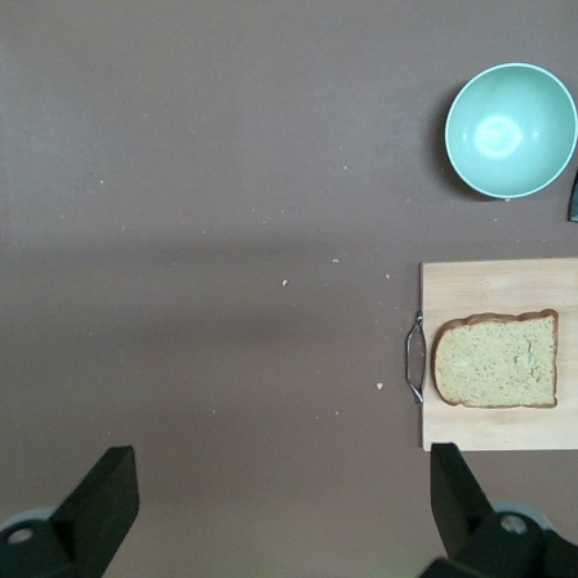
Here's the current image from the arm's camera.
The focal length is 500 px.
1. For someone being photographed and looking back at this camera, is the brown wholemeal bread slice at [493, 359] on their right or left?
left
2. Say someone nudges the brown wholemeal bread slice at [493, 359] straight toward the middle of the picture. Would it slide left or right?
left
